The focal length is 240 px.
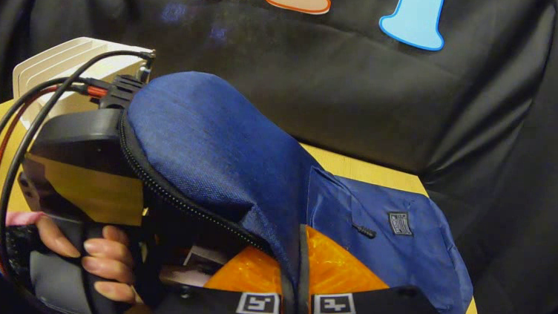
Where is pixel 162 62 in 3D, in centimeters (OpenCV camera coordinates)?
(-34.0, -28.8, 56.9)

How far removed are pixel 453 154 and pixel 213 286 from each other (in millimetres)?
671

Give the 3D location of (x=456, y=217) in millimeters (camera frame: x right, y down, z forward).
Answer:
(612, 268, 647)

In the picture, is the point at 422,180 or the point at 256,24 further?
the point at 422,180

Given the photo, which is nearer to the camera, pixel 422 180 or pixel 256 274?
pixel 256 274

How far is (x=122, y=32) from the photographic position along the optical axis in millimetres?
517

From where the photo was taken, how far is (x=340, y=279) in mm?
90

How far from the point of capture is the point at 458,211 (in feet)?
2.07

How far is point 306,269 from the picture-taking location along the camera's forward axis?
99mm

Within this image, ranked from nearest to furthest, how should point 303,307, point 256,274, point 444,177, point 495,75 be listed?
point 303,307 → point 256,274 → point 495,75 → point 444,177

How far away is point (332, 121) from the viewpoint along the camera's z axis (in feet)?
1.80

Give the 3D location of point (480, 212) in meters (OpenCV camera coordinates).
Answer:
(0.700, 0.260, 0.603)

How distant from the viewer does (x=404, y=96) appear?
0.48m

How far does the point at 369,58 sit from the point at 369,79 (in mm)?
54

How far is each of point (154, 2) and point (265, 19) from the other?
1.109 feet

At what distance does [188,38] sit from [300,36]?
0.29m

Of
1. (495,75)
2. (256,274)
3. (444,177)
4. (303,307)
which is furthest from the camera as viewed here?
(444,177)

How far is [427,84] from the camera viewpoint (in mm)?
449

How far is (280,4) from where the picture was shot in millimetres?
426

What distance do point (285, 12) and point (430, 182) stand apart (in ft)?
2.10

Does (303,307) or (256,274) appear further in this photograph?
(256,274)

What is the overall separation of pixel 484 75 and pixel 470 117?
0.14 meters

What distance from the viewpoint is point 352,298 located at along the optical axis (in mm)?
71
